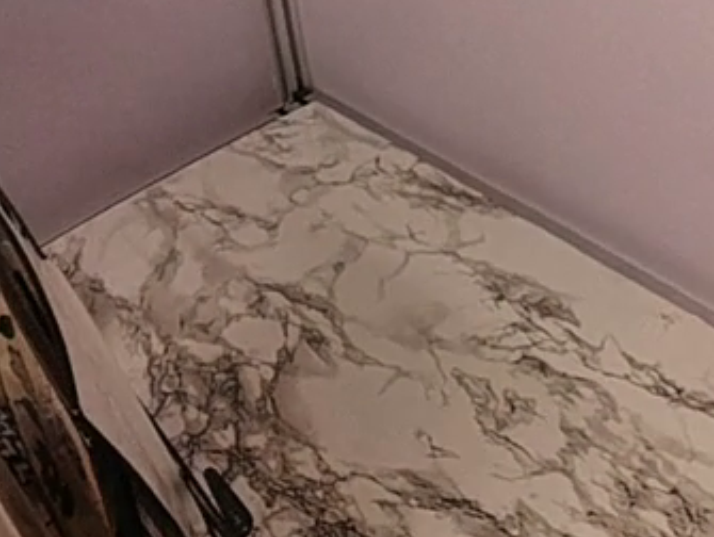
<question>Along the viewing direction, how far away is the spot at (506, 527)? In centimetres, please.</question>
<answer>Roughly 41.7 cm</answer>
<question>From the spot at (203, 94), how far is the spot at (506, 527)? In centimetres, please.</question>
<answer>Roughly 61.3 cm</answer>
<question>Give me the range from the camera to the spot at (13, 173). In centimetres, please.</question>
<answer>Roughly 73.6 cm</answer>
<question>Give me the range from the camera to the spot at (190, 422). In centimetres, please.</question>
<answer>Roughly 51.4 cm</answer>
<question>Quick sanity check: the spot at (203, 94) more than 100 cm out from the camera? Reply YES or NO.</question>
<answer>NO</answer>
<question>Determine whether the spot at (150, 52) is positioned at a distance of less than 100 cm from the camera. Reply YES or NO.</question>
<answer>YES</answer>
